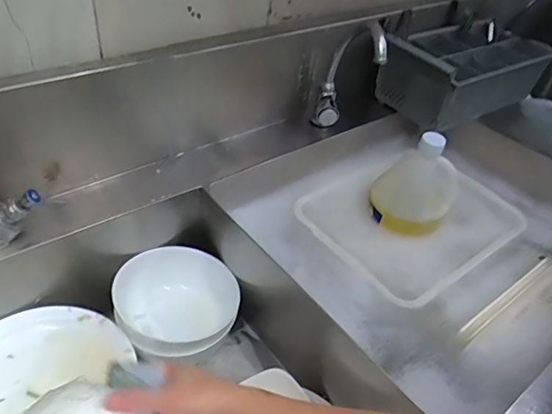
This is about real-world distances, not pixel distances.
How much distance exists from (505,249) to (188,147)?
23.21 inches

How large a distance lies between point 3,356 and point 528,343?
733 mm

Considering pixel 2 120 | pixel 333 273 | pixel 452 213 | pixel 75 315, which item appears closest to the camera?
pixel 2 120

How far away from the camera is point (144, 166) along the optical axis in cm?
75.1

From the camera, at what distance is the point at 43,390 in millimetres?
608

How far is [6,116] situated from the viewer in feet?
2.005

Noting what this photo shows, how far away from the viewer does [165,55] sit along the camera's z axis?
728 millimetres

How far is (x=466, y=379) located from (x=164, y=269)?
1.544 feet

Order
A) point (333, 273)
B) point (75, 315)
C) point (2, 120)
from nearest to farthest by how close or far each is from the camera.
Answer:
1. point (2, 120)
2. point (75, 315)
3. point (333, 273)

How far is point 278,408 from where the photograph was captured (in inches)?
15.19

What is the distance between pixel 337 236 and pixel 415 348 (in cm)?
23.4

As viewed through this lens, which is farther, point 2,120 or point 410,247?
point 410,247

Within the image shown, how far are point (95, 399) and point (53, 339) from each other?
0.294 meters

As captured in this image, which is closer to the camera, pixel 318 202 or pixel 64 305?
pixel 64 305

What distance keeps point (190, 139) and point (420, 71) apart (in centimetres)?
44.1

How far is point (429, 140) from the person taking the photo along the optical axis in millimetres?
774

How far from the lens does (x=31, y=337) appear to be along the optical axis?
0.633 metres

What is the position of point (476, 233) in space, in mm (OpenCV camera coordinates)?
(365, 49, 856)

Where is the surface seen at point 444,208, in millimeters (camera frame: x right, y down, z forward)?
(303, 2, 847)

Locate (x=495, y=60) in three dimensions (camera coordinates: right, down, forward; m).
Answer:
(0.421, -0.282, 0.906)

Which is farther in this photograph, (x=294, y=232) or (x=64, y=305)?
(x=294, y=232)

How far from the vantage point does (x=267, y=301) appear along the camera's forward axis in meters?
0.720

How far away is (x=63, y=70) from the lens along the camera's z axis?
0.616m
